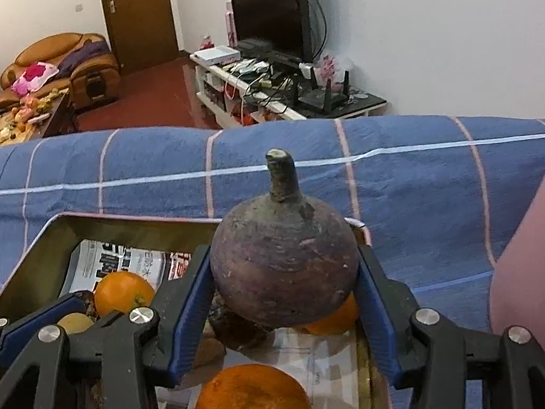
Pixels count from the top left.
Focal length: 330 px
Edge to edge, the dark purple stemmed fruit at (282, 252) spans forty-seven millimetres.
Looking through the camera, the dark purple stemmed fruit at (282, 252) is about ninety-one millimetres away.
